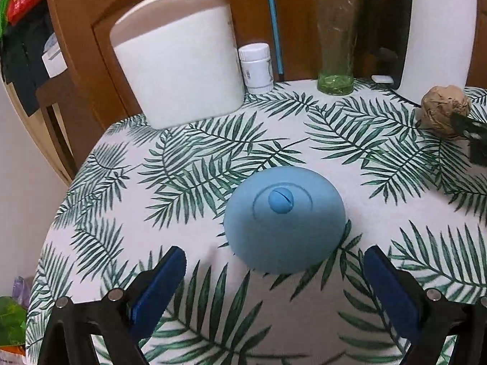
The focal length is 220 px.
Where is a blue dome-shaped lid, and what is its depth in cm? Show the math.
Location: (284, 220)
Opposite edges: (224, 230), (344, 210)
Apparent span = sqrt((344 - 224)**2 + (230 - 210)**2) = 122 px
True span ~ 9.2 cm
Distance = focal length * true span / apparent span = 220 * 9.2 / 122 = 16.6 cm
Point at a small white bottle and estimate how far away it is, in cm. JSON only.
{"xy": [256, 67], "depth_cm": 27.4}
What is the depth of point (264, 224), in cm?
15.4
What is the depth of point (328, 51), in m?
0.24
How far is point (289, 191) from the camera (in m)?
0.16
